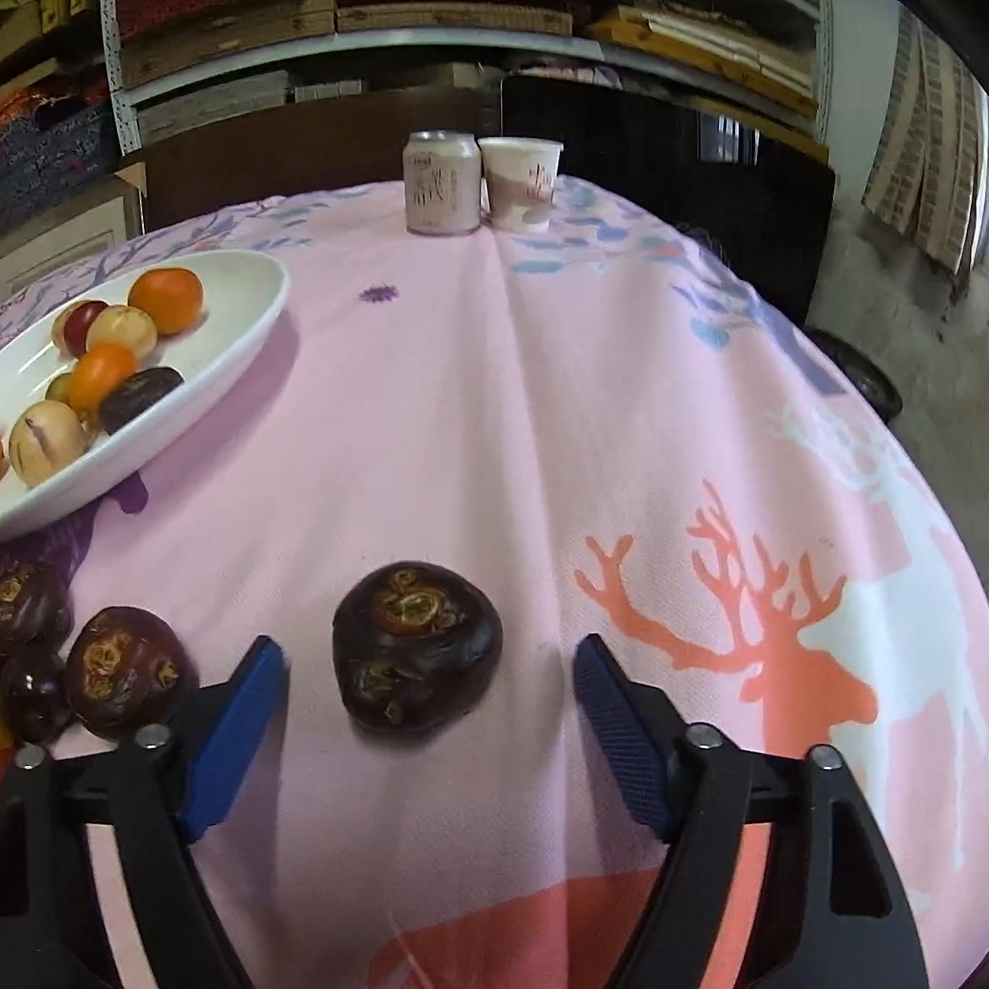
Does the dark fruit located at (417, 633) measure wider than 0.07 m across? (yes/no)
=> No
In terms of distance to the camera, which is greater: the paper cup located at (523, 166) or the dark fruit located at (417, 633)?
=> paper cup
What's the camera depth reading for the plate located at (243, 283), in m? Leave out the unit.
=> 0.242
